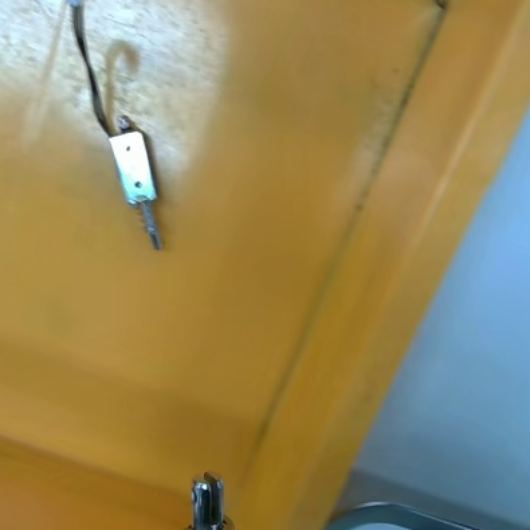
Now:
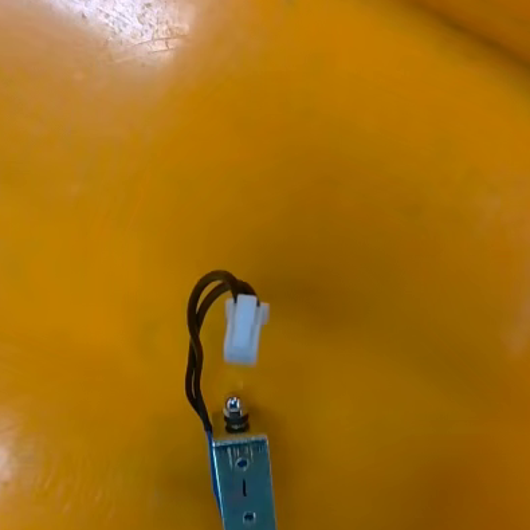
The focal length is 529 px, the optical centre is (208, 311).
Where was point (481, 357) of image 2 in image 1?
[271, 85]
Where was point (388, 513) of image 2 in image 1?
[237, 202]
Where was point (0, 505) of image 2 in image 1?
[2, 218]
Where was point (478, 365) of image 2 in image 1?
[270, 91]
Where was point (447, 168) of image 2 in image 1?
out of view
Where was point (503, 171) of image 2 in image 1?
out of view
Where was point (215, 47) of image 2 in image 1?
out of view
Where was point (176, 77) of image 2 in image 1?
out of view
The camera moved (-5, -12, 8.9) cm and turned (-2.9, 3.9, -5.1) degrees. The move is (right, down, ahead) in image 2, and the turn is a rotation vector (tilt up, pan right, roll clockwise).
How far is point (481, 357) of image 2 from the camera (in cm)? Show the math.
In image 1: (271, 85)
Lens distortion: small
With the camera's turn undone = (271, 85) rotated by (2.9, -3.9, 5.1) degrees = (257, 59)
Disparity in y = 59 - 357 = -298 px
Pixels from centre = 59 - 311 = -252 px
Depth = (focal length · move down - pixels from centre · move ahead) / disparity = (529 · (-12) - (-252) · 8.9) / (-298) = (-6348 - (-2242.8)) / (-298) = -4105.2 / (-298) = 13.8 cm
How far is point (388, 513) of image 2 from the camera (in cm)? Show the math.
In image 1: (237, 202)
Lens distortion: small
With the camera's turn undone = (237, 202) rotated by (2.9, -3.9, 5.1) degrees = (212, 175)
Disparity in y = 175 - 513 = -338 px
Pixels from centre = 175 - 311 = -136 px
Depth = (focal length · move down - pixels from centre · move ahead) / disparity = (529 · (-12) - (-136) · 8.9) / (-338) = (-6348 - (-1210.4)) / (-338) = -5137.6 / (-338) = 15.2 cm
